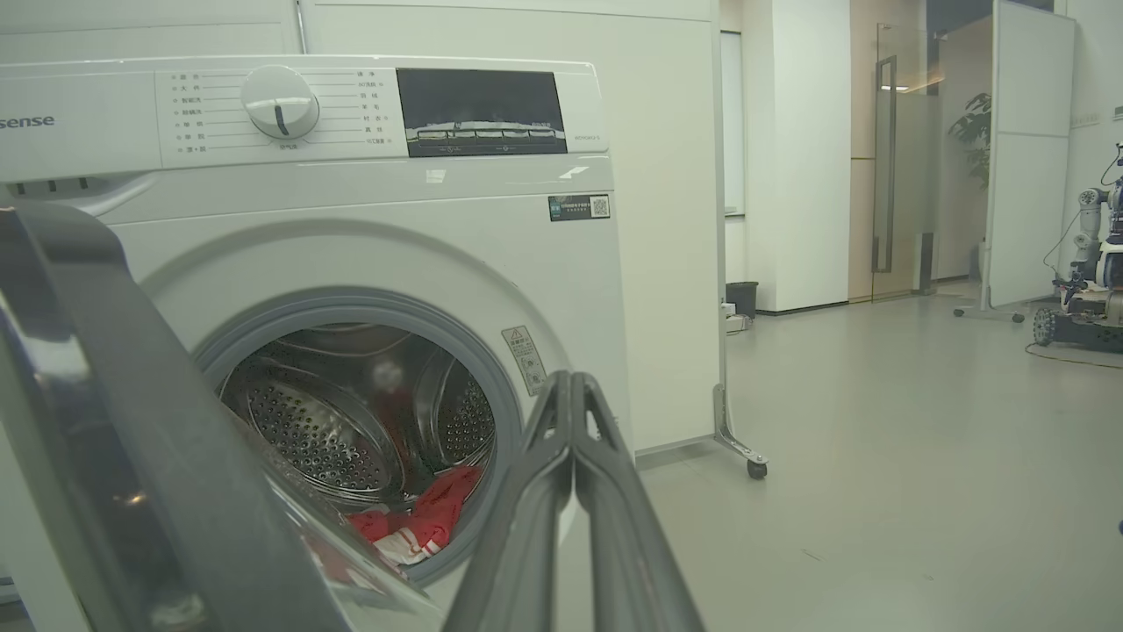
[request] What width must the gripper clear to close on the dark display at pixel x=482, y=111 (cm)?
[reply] around 8.0 cm
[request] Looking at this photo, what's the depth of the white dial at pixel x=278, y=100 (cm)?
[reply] around 33.9 cm
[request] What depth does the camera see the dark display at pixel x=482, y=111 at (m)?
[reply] around 0.393 m
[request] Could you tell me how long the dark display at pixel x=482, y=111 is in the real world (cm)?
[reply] around 14.5 cm
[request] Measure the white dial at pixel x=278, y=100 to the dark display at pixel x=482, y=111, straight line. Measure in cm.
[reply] around 16.7 cm
